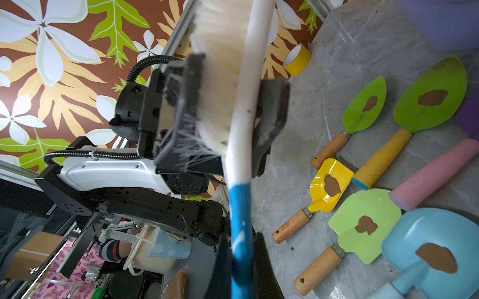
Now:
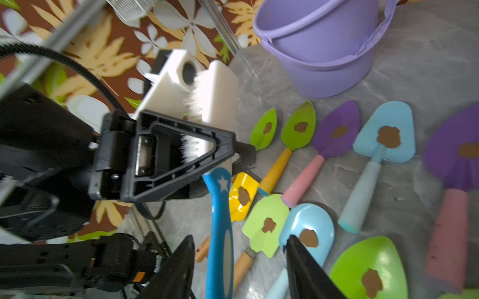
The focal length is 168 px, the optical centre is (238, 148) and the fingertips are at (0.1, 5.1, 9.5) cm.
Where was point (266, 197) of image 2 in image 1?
[364, 191]
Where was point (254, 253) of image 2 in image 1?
[343, 252]
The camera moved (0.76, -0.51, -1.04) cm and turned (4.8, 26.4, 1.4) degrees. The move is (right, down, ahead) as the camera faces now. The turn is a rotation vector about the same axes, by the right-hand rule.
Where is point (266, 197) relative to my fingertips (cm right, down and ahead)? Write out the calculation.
Match in image 1: (364, 191)
Lens distortion: small
Without the rotation = (364, 191) rotated by (-4.8, -26.4, -1.4) degrees = (271, 195)
Shift in x = 271 − 266 = 5 px, too small to triangulate
Estimated depth ≈ 32.9 cm
Right of the camera ≈ 5.6 cm
Down from the camera ≈ 8.9 cm
From the fingertips = (right, down, depth) − fingertips = (5.6, 8.9, 32.9) − (0.1, 5.1, 9.5) = (5.5, 3.8, 23.4) cm
Between the fingers? no
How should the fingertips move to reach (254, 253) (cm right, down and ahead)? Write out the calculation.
Match in image 1: (343, 252)
Lens distortion: small
Without the rotation = (343, 252) rotated by (-4.8, -26.4, -1.4) degrees = (259, 253)
Shift in x = 259 − 254 = 5 px, too small to triangulate
Estimated depth ≈ 29.4 cm
Right of the camera ≈ 2.8 cm
Down from the camera ≈ 17.1 cm
From the fingertips = (right, down, depth) − fingertips = (2.8, 17.1, 29.4) − (0.1, 5.1, 9.5) = (2.7, 12.0, 19.9) cm
Between the fingers? no
